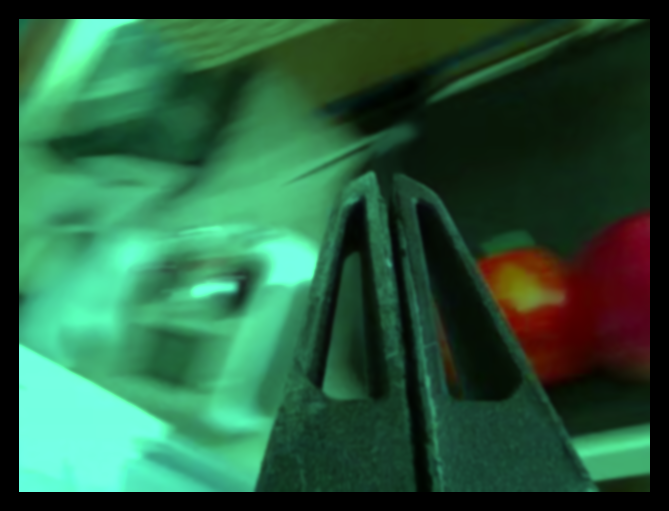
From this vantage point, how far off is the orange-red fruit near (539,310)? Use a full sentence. The estimated depth of the orange-red fruit near (539,310) from the camera is 34.8 centimetres.
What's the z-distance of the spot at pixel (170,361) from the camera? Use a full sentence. The spot at pixel (170,361) appears at a camera distance of 58.6 centimetres.
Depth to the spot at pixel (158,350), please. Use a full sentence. The distance between the camera and the spot at pixel (158,350) comes out to 60.3 centimetres.
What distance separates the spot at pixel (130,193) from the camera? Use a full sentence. The distance between the lens and the spot at pixel (130,193) is 81.3 centimetres.
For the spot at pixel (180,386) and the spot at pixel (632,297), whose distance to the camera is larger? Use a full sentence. Of the spot at pixel (180,386) and the spot at pixel (632,297), the one with the larger depth is the spot at pixel (180,386).
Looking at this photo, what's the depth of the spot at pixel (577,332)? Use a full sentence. From the lens, the spot at pixel (577,332) is about 35.3 centimetres away.
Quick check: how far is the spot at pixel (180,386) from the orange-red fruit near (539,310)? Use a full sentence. Between the spot at pixel (180,386) and the orange-red fruit near (539,310), the distance is 32.6 centimetres.
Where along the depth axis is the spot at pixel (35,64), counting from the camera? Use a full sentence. In this image, the depth of the spot at pixel (35,64) is roughly 129.7 centimetres.
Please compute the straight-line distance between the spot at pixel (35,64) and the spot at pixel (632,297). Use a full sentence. The spot at pixel (632,297) lies at a distance from the spot at pixel (35,64) of about 128.6 centimetres.
